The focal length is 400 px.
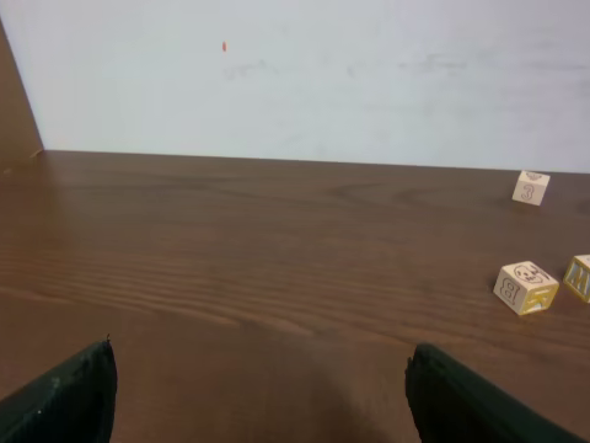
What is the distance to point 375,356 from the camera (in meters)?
0.305

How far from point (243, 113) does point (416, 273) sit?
1.156 feet

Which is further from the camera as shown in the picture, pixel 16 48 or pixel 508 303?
pixel 16 48

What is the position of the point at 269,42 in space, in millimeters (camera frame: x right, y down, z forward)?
(-35, -243, 540)

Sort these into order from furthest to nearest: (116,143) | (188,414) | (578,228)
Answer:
1. (116,143)
2. (578,228)
3. (188,414)

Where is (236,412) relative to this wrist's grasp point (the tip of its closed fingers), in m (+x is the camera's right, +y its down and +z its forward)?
(-0.030, 0.094, 0.168)

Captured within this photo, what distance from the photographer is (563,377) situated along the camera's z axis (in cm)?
29.4

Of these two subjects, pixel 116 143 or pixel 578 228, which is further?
pixel 116 143

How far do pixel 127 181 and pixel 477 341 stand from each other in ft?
1.586

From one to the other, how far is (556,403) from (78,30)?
2.301 ft

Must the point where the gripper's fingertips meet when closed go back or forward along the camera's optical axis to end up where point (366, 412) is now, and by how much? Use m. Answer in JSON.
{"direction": "forward", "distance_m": 0.171}

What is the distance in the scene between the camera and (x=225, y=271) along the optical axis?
1.283 ft

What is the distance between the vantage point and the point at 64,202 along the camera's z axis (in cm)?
51.6

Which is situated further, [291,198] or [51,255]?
[291,198]

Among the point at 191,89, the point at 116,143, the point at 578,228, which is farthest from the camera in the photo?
the point at 116,143

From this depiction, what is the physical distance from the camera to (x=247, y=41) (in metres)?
0.543

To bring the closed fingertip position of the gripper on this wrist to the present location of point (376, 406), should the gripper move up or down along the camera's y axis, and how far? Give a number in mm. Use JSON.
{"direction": "down", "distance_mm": 90}

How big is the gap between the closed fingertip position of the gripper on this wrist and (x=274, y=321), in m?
0.245

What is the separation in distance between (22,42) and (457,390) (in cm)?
75.2

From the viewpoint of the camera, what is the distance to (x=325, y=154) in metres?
0.613

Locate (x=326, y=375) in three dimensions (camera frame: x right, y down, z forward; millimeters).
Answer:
(22, 112, 290)

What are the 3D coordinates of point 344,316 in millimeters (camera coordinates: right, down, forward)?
(41, 80, 340)

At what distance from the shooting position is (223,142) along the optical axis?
625mm

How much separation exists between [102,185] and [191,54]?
0.228 m

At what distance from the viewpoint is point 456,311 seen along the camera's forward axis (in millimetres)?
346

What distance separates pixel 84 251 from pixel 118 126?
0.972 feet

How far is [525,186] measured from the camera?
0.497 metres
